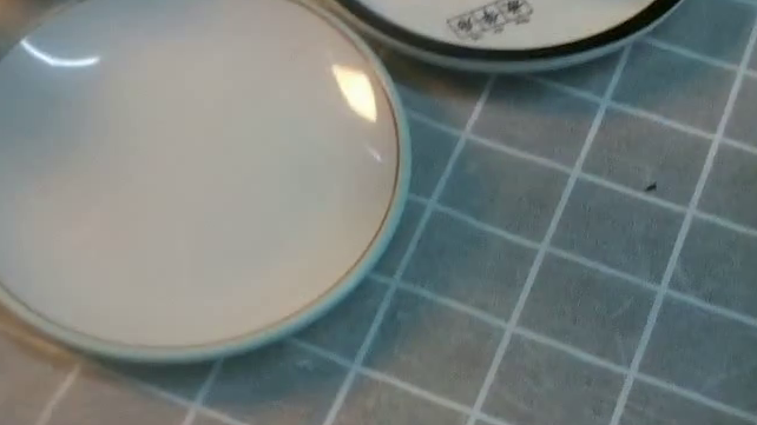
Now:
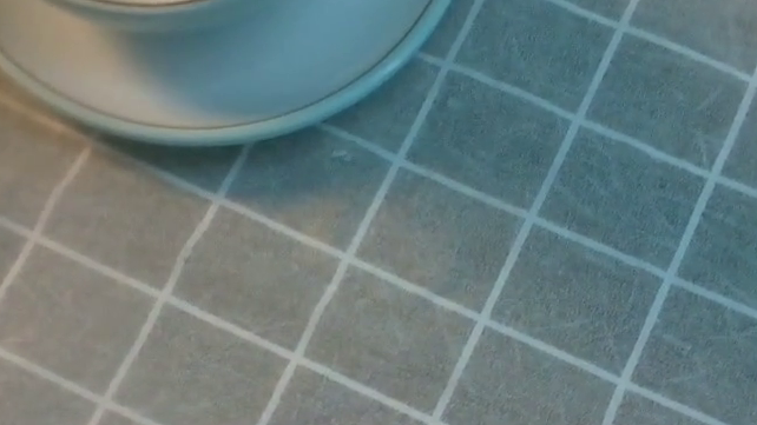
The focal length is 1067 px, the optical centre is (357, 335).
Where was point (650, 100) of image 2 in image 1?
[573, 308]
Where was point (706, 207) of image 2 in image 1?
[628, 400]
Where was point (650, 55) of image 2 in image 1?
[569, 271]
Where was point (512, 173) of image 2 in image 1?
[456, 375]
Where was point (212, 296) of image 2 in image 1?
out of view
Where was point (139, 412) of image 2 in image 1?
out of view
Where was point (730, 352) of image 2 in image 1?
out of view
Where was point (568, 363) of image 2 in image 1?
out of view
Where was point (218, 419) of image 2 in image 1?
out of view
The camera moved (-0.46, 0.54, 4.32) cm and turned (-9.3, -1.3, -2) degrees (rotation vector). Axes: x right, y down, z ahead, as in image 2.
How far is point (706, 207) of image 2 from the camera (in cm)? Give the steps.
In image 1: (628, 400)
Lens distortion: small
Corrected for the turn = (628, 400) rotated by (9.3, 1.3, 2) degrees = (655, 236)
Disparity in x = 655 - 706 = -51 px
Pixels from centre = 655 - 357 = 298 px
Depth = (focal length · move right - pixels from centre · move ahead) / disparity = (1067 · (-0.46) - 298 · 4.32) / (-51) = (-490.82 - 1287.36) / (-51) = -1778.18 / (-51) = 34.9 cm
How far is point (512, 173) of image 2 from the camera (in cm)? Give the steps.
In image 1: (456, 375)
Lens distortion: small
Corrected for the turn = (456, 375) rotated by (9.3, 1.3, 2) degrees = (483, 205)
Disparity in y = 205 - 173 = 32 px
Pixels from centre = 205 - 335 = -130 px
Depth = (focal length · move down - pixels from centre · move ahead) / disparity = (1067 · 0.54 - (-130) · 4.32) / 32 = (576.18 - (-561.6)) / 32 = 1137.78 / 32 = 35.6 cm
